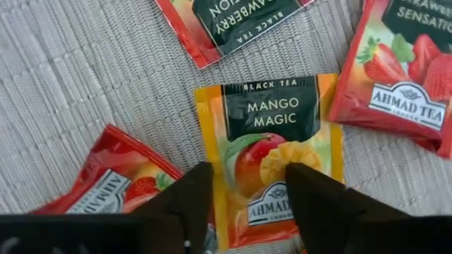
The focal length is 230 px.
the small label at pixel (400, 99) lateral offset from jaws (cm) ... right 6.2
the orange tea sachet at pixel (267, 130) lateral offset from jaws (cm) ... right 0.7
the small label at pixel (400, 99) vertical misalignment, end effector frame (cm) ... up 3.4
